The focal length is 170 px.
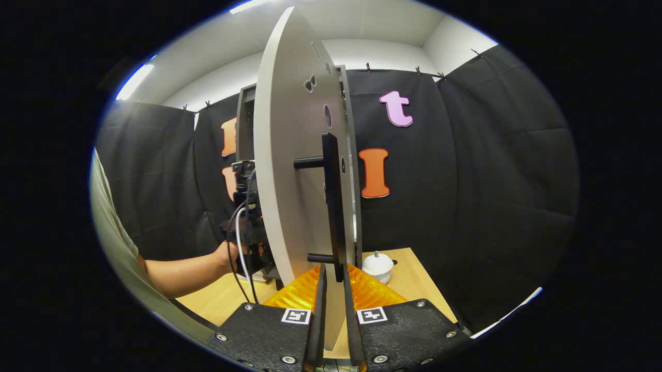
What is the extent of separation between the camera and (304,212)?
14.1cm

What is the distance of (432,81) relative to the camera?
0.594m

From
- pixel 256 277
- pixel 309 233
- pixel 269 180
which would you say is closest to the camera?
pixel 269 180

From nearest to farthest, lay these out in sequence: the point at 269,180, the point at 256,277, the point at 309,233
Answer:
the point at 269,180 → the point at 309,233 → the point at 256,277

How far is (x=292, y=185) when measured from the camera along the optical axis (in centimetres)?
12.4

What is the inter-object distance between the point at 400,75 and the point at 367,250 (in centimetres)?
104.2

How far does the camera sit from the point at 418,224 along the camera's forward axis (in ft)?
2.303

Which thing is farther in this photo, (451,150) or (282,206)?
(451,150)

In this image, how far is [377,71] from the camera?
62.1 cm

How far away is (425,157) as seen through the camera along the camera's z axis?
0.658 metres

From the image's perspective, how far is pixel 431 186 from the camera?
2.207 feet

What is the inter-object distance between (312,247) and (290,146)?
0.345ft

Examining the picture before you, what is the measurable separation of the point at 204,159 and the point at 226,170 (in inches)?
7.83

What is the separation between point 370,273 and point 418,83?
1011 millimetres

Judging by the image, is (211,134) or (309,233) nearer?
(309,233)

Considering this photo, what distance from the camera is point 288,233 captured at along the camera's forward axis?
0.114 meters

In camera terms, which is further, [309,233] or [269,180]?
[309,233]

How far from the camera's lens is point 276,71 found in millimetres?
95

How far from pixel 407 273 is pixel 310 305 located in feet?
2.094

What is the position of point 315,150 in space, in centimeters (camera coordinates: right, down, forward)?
(-1.7, -4.7, 16.8)

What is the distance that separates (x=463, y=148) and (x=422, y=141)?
23.9cm

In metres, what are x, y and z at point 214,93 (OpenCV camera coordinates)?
(-0.824, -0.767, 0.739)

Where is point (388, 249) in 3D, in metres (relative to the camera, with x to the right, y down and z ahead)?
(0.275, 0.334, 0.734)
